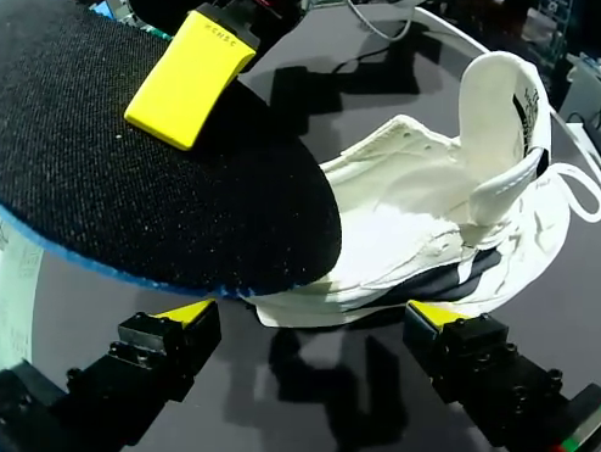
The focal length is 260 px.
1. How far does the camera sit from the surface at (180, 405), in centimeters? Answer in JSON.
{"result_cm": 17.4}
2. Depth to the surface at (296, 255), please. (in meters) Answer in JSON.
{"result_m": 0.079}
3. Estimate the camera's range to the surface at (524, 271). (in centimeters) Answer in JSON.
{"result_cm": 12.9}
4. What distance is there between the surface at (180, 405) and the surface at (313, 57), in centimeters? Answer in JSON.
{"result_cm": 53.5}
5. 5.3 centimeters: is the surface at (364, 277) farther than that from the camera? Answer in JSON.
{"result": true}
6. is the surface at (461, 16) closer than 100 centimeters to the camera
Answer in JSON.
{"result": false}
